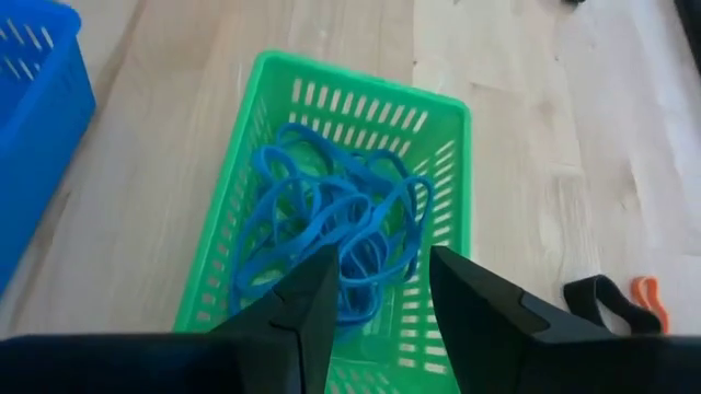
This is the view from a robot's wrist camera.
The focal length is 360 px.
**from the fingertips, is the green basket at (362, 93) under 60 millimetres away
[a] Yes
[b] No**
b

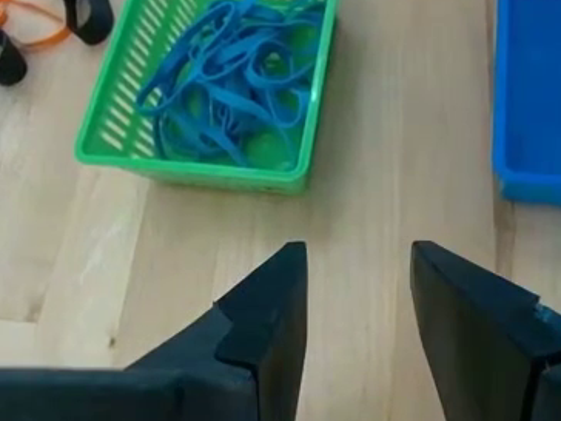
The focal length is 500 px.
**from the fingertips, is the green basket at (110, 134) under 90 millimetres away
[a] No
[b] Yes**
a

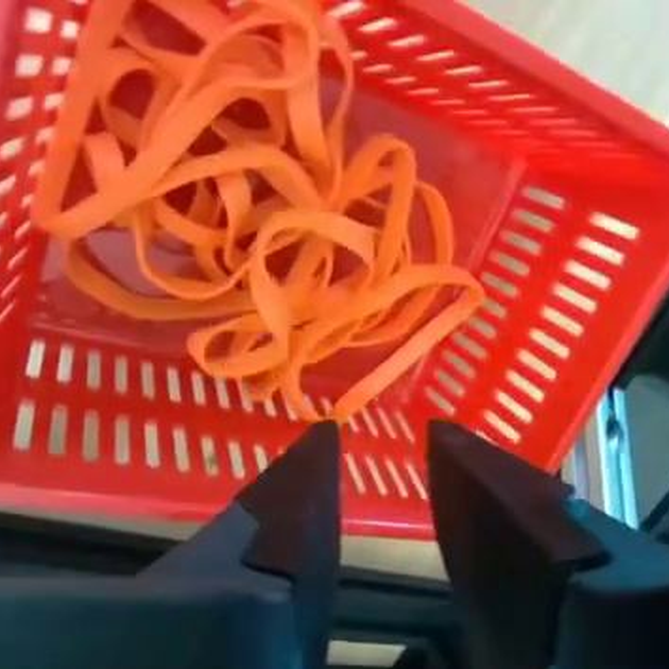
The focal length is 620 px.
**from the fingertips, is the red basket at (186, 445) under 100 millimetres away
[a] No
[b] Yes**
b

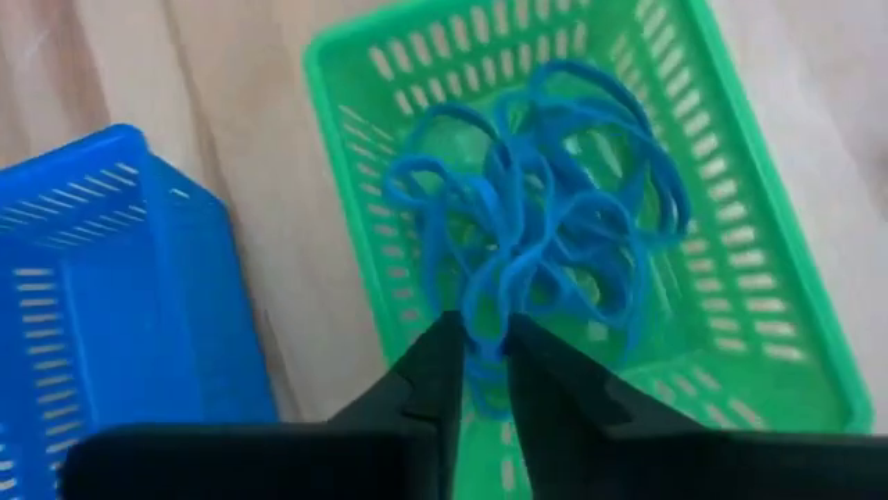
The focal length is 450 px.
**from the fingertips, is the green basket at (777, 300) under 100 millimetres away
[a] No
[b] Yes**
b

